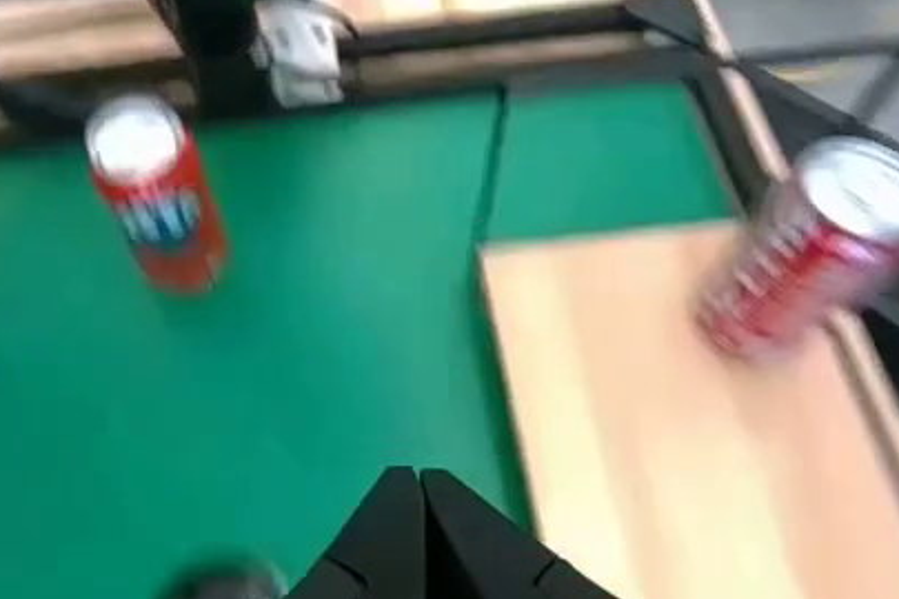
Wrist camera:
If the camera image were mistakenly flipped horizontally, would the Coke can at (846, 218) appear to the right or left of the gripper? left
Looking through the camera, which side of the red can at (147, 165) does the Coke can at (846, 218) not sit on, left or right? left
